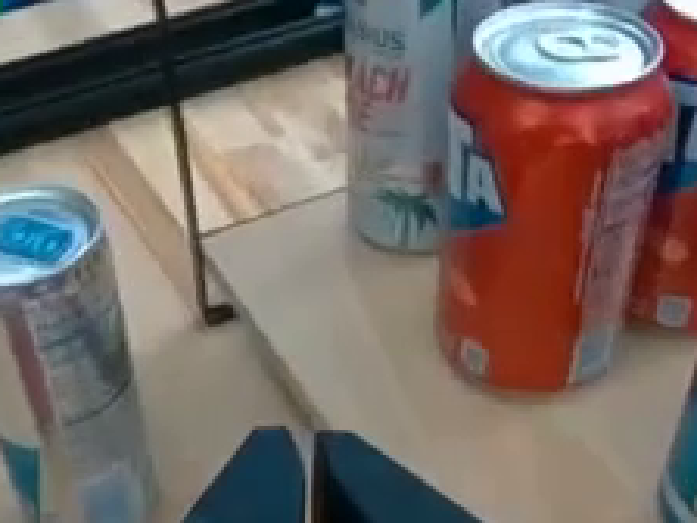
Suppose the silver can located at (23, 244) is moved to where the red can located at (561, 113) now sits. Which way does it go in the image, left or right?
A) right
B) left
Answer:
A
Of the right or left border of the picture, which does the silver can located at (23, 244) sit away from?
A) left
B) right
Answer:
B
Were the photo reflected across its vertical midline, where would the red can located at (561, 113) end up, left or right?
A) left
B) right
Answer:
A
